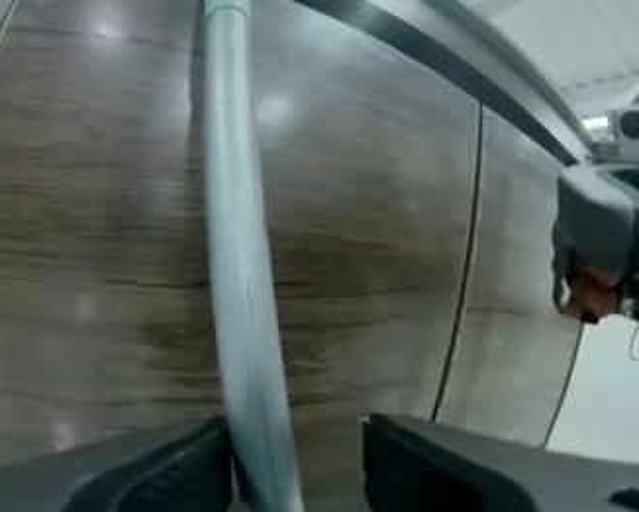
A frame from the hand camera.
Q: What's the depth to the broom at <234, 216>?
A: Estimated at 3.6 in.
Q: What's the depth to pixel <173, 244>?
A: The camera is 6.4 in from pixel <173, 244>.
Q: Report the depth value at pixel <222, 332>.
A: Somewhere near 3.5 in.
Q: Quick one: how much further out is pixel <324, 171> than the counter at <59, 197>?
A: 2.6 in behind.
